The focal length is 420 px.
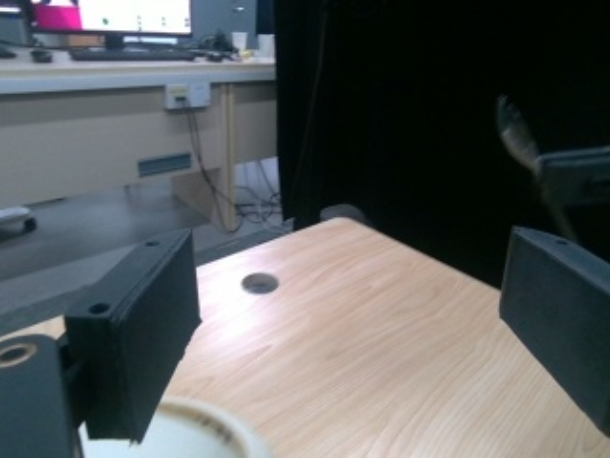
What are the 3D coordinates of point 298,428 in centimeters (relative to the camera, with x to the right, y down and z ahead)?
(-0.6, 17.7, 36.6)

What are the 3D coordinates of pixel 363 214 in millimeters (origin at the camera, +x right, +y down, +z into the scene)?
(251, -62, 1790)

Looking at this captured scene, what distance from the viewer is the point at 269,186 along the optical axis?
2.167 meters

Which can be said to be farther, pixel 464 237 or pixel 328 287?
pixel 464 237

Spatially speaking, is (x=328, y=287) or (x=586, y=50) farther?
(x=586, y=50)

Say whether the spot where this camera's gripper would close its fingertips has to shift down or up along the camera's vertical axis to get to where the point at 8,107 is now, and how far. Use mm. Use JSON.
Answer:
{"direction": "up", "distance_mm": 360}

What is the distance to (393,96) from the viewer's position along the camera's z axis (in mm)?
1509

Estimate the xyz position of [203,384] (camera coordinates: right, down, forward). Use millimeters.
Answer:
(-99, 151, 402)

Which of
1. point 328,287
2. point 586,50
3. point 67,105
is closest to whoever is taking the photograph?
point 328,287

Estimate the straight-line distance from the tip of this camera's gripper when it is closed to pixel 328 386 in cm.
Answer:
33.1

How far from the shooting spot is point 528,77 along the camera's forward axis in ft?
3.691

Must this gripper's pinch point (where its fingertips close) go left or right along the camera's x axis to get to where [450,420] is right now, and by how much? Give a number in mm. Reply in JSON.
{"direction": "right", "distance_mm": 125}

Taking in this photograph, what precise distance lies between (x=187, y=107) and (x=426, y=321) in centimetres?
133.4

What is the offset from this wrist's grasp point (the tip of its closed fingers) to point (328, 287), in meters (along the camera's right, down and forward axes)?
(0.022, 0.071, 0.447)

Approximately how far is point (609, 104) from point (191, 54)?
1.446 m

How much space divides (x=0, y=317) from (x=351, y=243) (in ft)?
4.095

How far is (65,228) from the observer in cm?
183.4

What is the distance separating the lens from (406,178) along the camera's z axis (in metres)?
1.550

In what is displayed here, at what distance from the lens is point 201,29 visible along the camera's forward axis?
2.111 meters

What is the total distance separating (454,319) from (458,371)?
8.8 centimetres

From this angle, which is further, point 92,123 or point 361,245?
point 92,123

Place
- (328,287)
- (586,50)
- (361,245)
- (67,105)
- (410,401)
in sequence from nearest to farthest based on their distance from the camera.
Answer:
(410,401), (328,287), (361,245), (586,50), (67,105)

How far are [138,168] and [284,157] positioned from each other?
0.548 meters

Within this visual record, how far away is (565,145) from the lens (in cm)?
109.4

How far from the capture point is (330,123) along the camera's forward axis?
158.3 cm

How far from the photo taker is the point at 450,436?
367 millimetres

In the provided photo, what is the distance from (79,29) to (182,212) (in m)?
0.875
